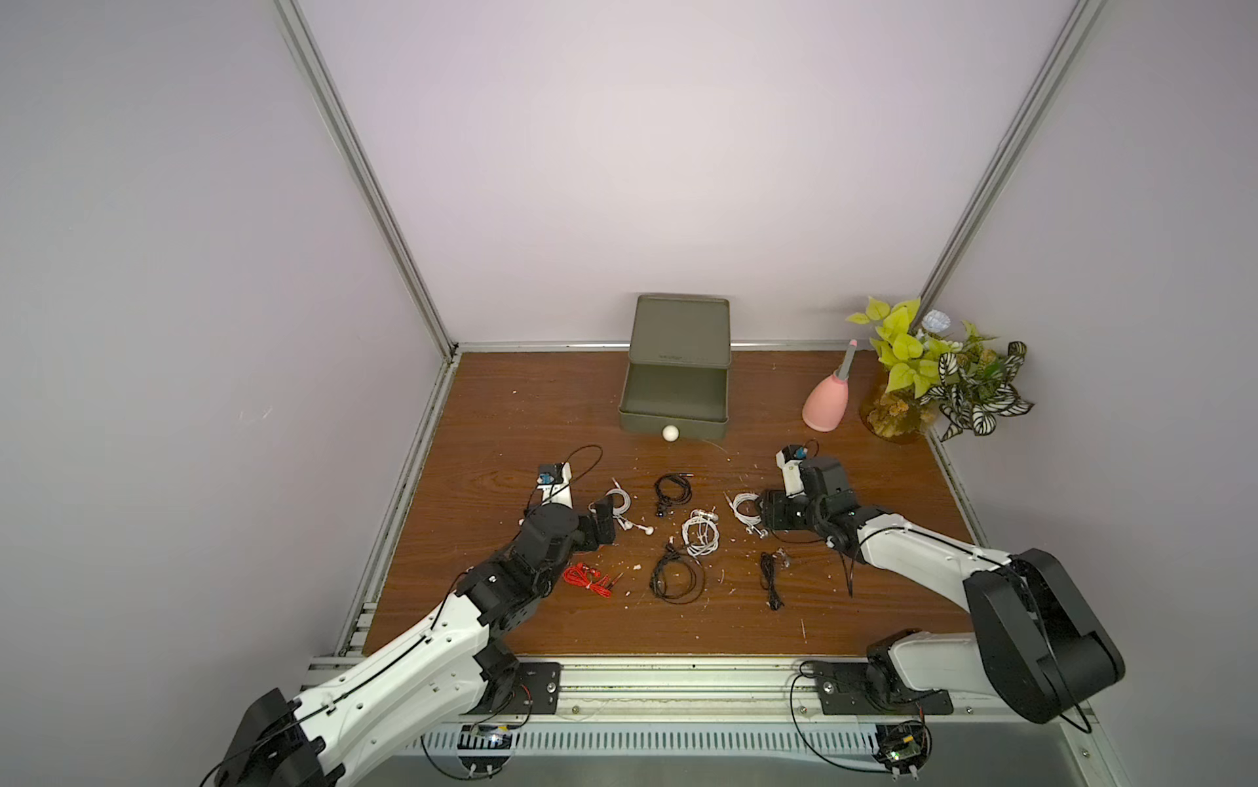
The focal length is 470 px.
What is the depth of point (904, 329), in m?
0.927
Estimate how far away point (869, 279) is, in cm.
110.0
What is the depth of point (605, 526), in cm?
73.4
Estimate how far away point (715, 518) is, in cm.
92.8
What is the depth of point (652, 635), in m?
0.806
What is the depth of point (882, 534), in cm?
60.2
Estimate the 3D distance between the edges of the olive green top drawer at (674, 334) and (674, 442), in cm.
22.8
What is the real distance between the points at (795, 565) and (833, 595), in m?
0.078
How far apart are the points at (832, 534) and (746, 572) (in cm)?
24.9
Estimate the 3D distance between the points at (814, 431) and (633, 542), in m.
0.476
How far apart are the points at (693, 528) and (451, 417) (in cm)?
61.4
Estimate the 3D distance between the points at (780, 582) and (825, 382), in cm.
42.0
